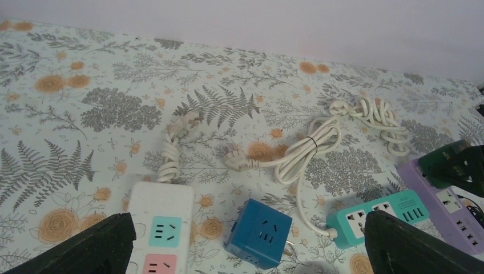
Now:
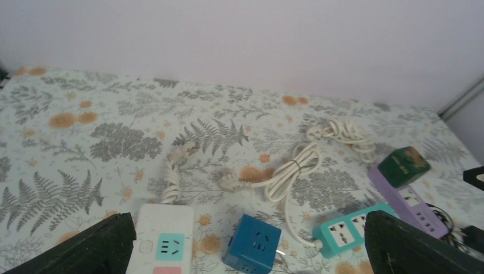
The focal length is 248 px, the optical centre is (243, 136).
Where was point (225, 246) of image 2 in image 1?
[227, 231]
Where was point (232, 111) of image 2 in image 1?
[242, 78]
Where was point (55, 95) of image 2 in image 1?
[42, 54]
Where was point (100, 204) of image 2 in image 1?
[90, 179]
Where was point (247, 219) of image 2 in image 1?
[253, 205]
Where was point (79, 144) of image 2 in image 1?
[69, 111]
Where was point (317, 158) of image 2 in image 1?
[336, 136]
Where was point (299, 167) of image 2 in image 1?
[316, 145]
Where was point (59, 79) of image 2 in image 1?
[48, 36]
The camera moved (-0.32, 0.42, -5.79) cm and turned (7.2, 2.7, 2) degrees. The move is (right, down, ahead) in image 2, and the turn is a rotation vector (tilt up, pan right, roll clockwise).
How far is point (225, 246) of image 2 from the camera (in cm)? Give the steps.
Match in image 1: (227, 231)
Lens distortion: small
With the camera's turn undone = (227, 231) rotated by (-7.2, -2.7, -2) degrees = (218, 270)
Parallax in y = 270 - 246 = 24 px
Pixels from centre = 270 - 136 = 134 px
Depth = (focal length · move down - pixels from centre · move ahead) / parallax = (248 · 0.42 - 134 · (-5.79)) / 24 = (104.16 - (-775.86)) / 24 = 880.02 / 24 = 36.7 cm
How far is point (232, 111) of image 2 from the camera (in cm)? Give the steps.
Match in image 1: (242, 78)
Lens distortion: small
With the camera's turn undone = (242, 78) rotated by (-7.2, -2.7, -2) degrees = (229, 110)
Parallax in x = 229 - 232 = -3 px, too small to triangulate
Depth by eye ≈ 56.9 cm
